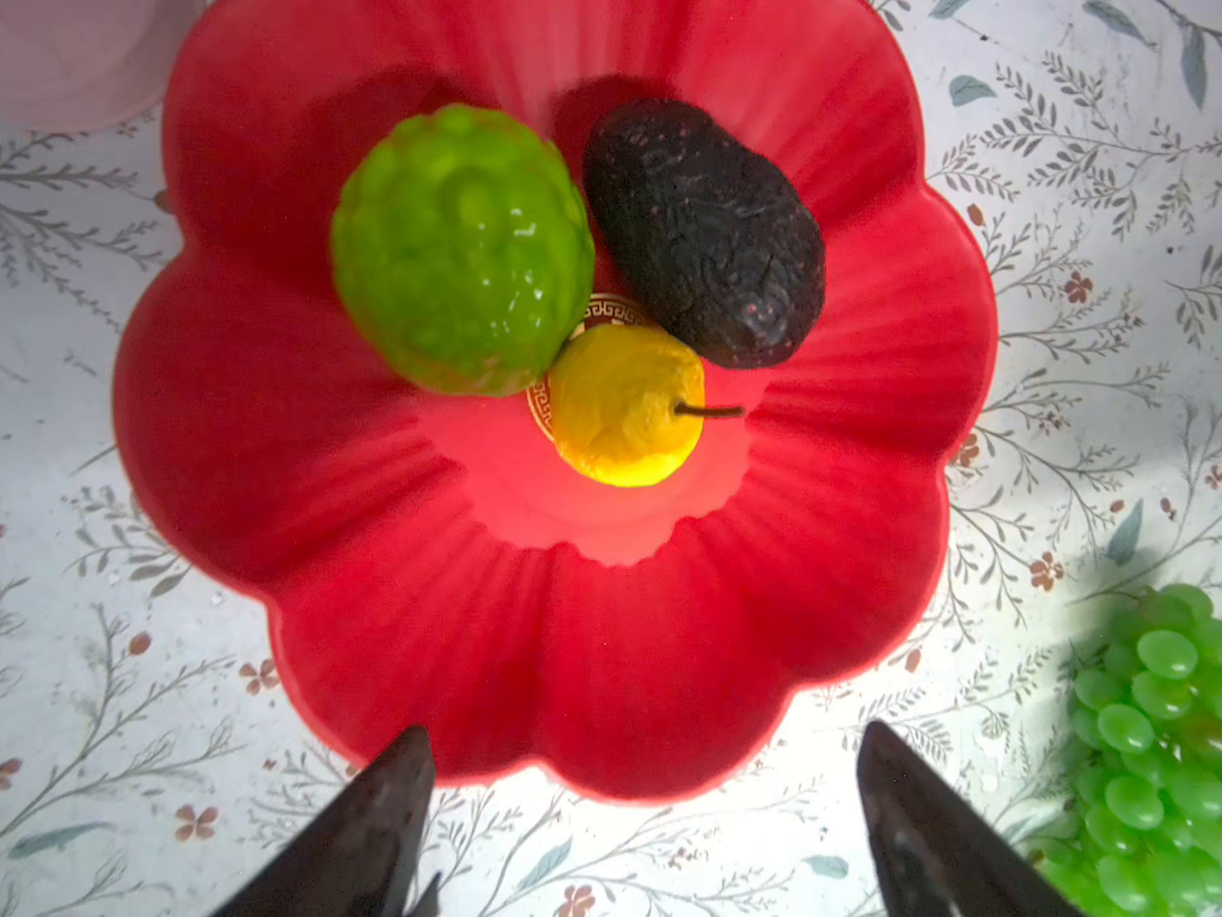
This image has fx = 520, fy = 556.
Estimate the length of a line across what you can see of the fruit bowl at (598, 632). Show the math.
Physical size ≈ 25.1 cm
Edges: (114, 400), (982, 400)
Apparent size = 982 - 114 = 868 px
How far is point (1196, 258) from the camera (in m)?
0.252
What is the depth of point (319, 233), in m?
0.154
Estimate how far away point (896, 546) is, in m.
0.185
